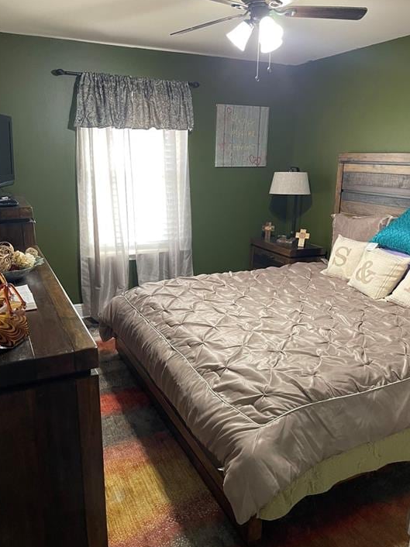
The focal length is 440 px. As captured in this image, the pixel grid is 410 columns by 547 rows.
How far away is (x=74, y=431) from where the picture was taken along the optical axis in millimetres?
1287

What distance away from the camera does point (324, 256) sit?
14.3 ft

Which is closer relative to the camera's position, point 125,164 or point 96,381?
point 96,381

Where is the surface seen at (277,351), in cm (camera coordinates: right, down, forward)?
(37, 39, 222)

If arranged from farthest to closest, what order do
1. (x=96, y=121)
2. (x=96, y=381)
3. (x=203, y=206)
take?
(x=203, y=206) > (x=96, y=121) > (x=96, y=381)

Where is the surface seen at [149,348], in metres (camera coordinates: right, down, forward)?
(-0.32, 0.43, 2.50)

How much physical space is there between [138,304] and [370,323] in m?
1.47

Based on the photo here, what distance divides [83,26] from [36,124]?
2.93 feet

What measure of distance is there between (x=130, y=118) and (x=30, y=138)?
87 cm

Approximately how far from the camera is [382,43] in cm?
356

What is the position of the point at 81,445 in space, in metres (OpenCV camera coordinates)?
(-0.37, 0.51, 1.30)

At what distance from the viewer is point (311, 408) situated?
1.81 m

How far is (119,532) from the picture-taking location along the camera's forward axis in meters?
1.89

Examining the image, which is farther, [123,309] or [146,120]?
[146,120]

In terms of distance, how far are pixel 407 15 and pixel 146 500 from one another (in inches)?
129

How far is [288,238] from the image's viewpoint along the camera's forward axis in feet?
15.6

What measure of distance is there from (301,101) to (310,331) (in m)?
3.04

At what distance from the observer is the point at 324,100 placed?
14.0 feet

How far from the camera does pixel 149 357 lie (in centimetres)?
248

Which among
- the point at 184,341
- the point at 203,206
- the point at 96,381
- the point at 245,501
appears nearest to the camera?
the point at 96,381

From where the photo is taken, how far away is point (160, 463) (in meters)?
2.30

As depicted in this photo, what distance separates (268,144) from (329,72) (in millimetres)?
898

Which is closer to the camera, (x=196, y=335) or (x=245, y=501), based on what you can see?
(x=245, y=501)
